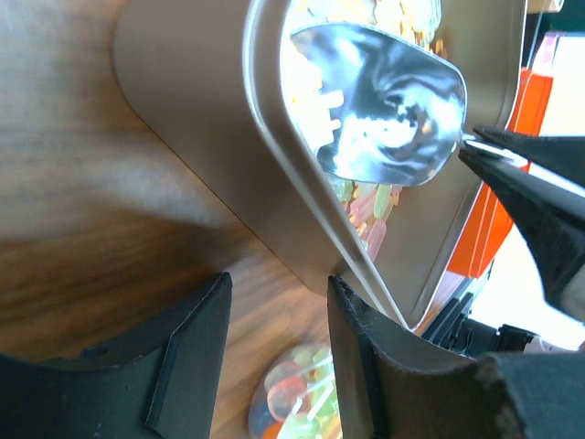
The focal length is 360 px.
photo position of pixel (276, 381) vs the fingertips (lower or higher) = lower
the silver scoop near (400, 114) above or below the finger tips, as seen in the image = above
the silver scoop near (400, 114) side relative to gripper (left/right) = right
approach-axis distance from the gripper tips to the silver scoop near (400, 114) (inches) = 2
